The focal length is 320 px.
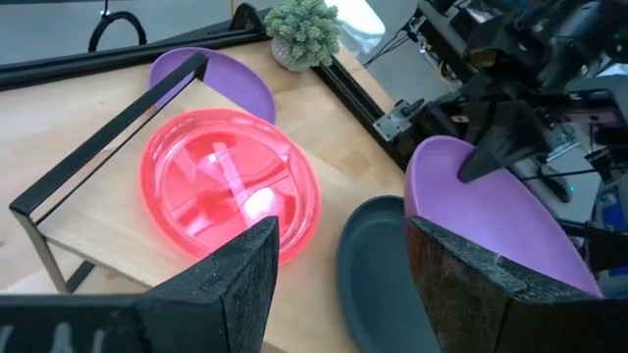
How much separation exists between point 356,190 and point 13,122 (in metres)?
0.40

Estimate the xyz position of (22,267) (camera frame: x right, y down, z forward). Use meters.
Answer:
(-0.278, 0.083, 0.297)

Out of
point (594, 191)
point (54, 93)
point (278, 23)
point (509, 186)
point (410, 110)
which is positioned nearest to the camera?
point (509, 186)

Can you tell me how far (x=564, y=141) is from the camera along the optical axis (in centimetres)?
109.3

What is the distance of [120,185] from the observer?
238mm

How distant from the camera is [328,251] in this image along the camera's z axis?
305 millimetres

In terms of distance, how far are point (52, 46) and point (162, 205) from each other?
145.6 centimetres

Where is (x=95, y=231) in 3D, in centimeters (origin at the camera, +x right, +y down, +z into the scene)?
(-15.1, 3.6, 21.5)

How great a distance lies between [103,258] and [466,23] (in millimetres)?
1015

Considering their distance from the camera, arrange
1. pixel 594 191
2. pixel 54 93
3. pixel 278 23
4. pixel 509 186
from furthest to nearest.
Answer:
pixel 594 191
pixel 278 23
pixel 54 93
pixel 509 186

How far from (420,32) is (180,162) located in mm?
931

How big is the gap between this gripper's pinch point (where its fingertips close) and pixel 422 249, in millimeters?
27

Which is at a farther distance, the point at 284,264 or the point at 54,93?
the point at 54,93

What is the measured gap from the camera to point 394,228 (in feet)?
1.14

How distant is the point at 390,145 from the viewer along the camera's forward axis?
680 millimetres

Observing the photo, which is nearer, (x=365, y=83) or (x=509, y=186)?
(x=509, y=186)

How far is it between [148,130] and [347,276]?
213 mm

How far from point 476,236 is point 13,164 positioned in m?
0.47

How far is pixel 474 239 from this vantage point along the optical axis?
0.948ft

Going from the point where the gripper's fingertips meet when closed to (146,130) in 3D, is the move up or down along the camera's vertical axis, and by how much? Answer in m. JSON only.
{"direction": "up", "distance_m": 0.061}

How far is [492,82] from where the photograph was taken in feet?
1.01

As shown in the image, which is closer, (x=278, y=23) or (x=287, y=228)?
(x=287, y=228)

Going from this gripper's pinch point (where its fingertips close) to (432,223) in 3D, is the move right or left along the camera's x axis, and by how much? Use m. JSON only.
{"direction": "right", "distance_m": 0.026}

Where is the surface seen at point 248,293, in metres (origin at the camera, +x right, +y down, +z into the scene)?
(-0.016, 0.026, 0.073)

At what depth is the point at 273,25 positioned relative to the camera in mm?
558

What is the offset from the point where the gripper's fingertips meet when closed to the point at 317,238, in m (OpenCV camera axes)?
(-0.009, 0.038, 0.196)

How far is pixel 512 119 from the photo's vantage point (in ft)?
0.91
